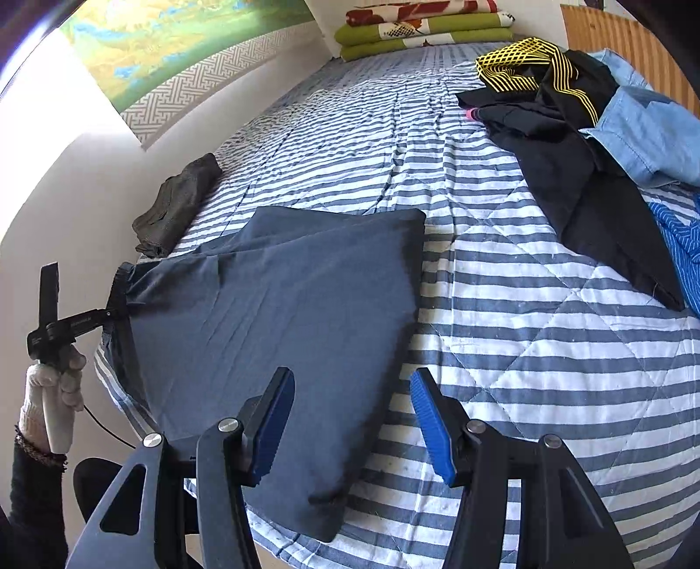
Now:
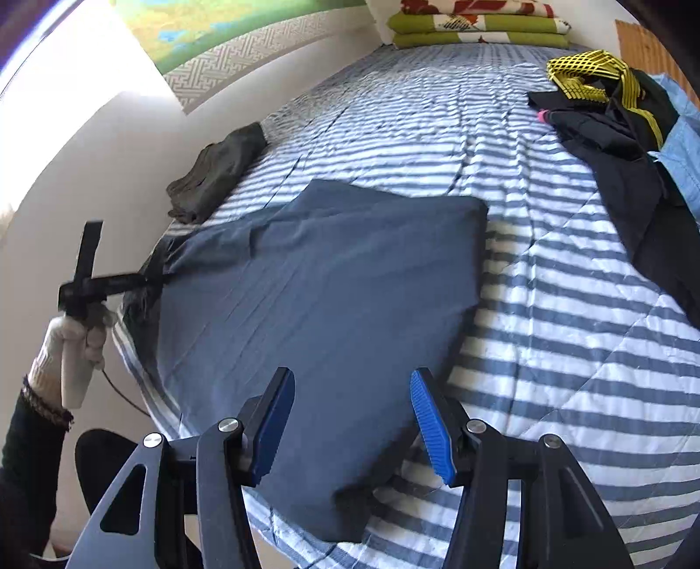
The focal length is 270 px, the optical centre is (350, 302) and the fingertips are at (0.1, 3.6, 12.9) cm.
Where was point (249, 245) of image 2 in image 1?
[218, 273]
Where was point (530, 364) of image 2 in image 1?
[453, 351]
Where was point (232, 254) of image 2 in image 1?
[200, 282]
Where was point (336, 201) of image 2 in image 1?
[282, 225]
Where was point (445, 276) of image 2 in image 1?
[382, 283]
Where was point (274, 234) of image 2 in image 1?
[242, 262]
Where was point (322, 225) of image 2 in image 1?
[280, 249]
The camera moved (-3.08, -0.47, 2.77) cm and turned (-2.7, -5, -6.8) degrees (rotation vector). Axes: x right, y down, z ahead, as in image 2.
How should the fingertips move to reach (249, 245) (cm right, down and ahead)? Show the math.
Match in image 1: (218, 273)
Lens distortion: small
Corrected for the turn = (218, 273) rotated by (2.7, 5, 6.8) degrees = (250, 248)
Parallax in y = 248 - 245 = 3 px, too small to triangulate
Estimated depth ~ 29.0 cm
Right of the camera ~ -11.6 cm
Down from the camera ~ -6.6 cm
From the fingertips = (right, down, depth) - fingertips = (-11.6, -6.6, 29.0) - (0.1, 3.6, 12.9) = (-11.7, -10.2, 16.1) cm
Is that point where the fingertips would close? no
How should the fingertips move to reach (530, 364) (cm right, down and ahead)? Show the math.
Match in image 1: (453, 351)
Lens distortion: too large to triangulate
Estimated depth ~ 13.5 cm
Right of the camera ~ 11.0 cm
Down from the camera ~ 3.8 cm
From the fingertips = (right, down, depth) - fingertips = (11.0, 3.8, 13.5) - (0.1, 3.6, 12.9) = (10.9, 0.2, 0.6) cm
Is that point where the fingertips would close? no
